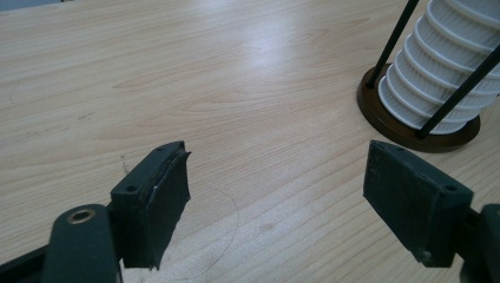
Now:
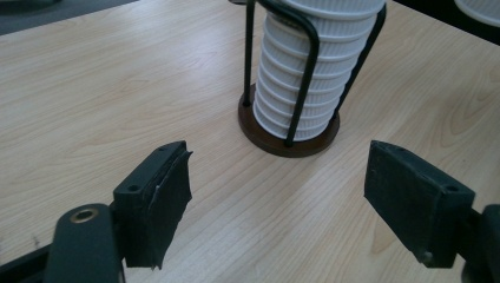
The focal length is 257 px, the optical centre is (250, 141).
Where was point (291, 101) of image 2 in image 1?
[451, 85]
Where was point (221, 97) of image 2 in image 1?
[336, 75]
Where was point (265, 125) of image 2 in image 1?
[395, 111]
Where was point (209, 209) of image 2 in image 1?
[331, 188]
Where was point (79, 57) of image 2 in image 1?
[193, 18]
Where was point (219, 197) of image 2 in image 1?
[341, 178]
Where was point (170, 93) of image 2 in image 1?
[283, 64]
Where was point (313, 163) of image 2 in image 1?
[444, 162]
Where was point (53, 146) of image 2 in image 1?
[173, 98]
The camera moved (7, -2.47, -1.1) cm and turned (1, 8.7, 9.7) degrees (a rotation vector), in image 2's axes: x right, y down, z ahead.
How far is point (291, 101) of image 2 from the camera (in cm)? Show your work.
Match in image 1: (451, 85)
Lens distortion: small
Corrected for the turn = (451, 85) rotated by (-1, -8.7, -9.7) degrees = (384, 68)
Parallax in x = 384 - 291 = 93 px
Pixels from centre = 384 - 250 = 134 px
Depth = (focal length * move right - pixels from centre * move ahead) / parallax = (257 * 7 - 134 * (-1.1)) / 93 = (1799 - (-147.4)) / 93 = 1946.4 / 93 = 20.9 cm
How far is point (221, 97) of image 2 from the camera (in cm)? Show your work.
Match in image 1: (336, 75)
Lens distortion: small
Corrected for the turn = (336, 75) rotated by (-1, -8.7, -9.7) degrees = (283, 72)
Parallax in x = 283 - 221 = 62 px
Pixels from centre = 283 - 250 = 33 px
Depth = (focal length * move right - pixels from centre * move ahead) / parallax = (257 * 7 - 33 * (-1.1)) / 62 = (1799 - (-36.3)) / 62 = 1835.3 / 62 = 29.6 cm
